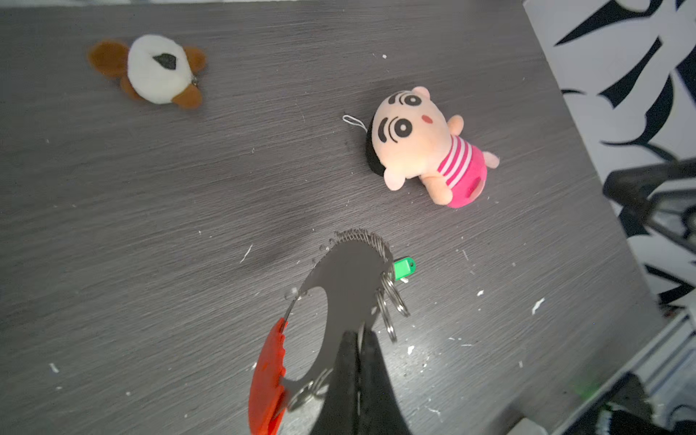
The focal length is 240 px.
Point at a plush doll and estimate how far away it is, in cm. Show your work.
Location: (156, 68)
Opposite edges: (141, 99), (152, 34)
Apparent size = √((152 - 141)² + (99 - 34)²) = 66 px
Physical size ≈ 7.1 cm
Depth = focal length × physical size / apparent size = 240 × 7.1 / 66 = 25.8 cm
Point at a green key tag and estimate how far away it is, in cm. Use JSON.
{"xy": [404, 265], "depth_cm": 34.5}
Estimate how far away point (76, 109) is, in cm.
27.4
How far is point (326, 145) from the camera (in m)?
0.350
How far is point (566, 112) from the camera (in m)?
0.517
